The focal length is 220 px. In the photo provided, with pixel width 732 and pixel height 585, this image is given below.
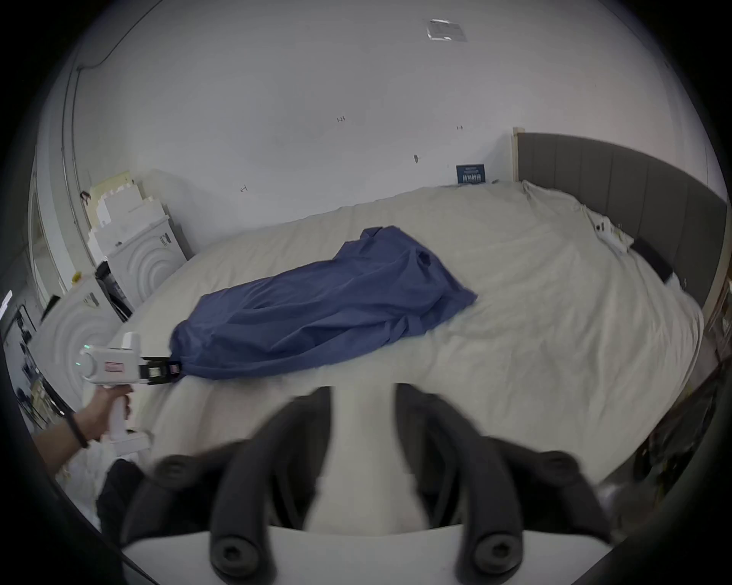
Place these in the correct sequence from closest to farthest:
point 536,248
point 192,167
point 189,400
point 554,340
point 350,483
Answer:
point 350,483 < point 554,340 < point 189,400 < point 536,248 < point 192,167

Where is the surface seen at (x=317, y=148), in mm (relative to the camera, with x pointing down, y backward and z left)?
(-749, -946, 253)

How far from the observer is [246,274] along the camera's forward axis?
0.594 meters

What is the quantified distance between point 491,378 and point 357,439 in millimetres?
172

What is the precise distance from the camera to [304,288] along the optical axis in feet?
1.459

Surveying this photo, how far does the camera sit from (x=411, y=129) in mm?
891

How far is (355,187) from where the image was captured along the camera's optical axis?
107.7 cm

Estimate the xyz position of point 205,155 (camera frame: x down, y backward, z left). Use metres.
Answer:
(-0.823, -0.890, 0.966)

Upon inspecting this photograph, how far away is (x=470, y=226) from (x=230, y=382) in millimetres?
661

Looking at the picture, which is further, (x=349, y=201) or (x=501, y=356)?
(x=349, y=201)

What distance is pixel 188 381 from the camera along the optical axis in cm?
29.2

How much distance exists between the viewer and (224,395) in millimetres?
266

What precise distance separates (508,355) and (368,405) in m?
0.192

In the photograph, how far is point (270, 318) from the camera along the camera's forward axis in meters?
0.378

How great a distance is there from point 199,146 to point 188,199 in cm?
36.5

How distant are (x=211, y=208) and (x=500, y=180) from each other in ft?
5.891

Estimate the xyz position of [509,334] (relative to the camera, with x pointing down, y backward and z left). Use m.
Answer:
(0.059, -0.263, -0.205)

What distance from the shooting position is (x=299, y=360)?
29.5 centimetres

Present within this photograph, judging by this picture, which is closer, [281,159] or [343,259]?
[343,259]

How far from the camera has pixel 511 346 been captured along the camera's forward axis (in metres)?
0.248

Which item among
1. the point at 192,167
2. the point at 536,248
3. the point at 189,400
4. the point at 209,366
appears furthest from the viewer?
the point at 192,167

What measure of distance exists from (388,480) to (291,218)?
4.148 ft

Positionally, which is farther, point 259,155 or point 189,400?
point 259,155
